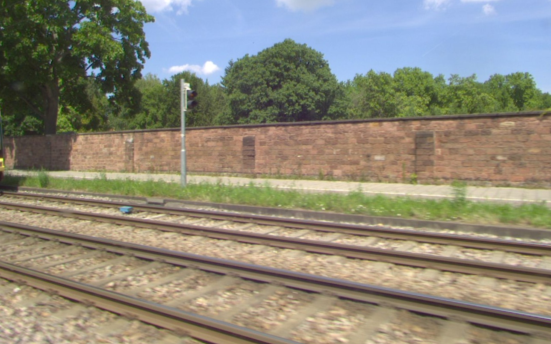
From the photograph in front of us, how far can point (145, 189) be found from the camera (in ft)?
39.9

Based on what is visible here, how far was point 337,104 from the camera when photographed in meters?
61.2

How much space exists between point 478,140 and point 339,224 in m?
6.53

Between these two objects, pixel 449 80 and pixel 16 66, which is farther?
pixel 449 80

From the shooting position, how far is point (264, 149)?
16.7m

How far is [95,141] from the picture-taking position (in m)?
22.6

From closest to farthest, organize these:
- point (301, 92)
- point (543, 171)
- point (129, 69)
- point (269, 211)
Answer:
1. point (269, 211)
2. point (543, 171)
3. point (129, 69)
4. point (301, 92)

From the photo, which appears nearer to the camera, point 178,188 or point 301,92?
point 178,188

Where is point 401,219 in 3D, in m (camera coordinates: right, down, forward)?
(2.40, 0.86, 8.06)

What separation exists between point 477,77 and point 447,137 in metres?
66.0

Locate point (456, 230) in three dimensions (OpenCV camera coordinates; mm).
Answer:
(3182, 977, 7405)

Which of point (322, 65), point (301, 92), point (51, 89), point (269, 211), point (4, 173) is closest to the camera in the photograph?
point (269, 211)

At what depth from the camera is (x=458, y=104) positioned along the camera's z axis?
210ft

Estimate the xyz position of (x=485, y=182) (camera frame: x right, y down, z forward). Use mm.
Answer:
(6264, 298, 12488)

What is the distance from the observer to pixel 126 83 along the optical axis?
26.9 meters

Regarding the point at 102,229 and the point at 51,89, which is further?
the point at 51,89

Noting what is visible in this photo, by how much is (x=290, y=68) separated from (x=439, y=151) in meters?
49.5

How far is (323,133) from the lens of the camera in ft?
50.2

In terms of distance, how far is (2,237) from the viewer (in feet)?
25.1

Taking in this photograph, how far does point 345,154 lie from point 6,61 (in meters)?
17.8

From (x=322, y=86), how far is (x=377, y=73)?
20.8 metres

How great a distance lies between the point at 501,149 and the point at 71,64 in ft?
85.6

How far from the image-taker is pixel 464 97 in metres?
67.9
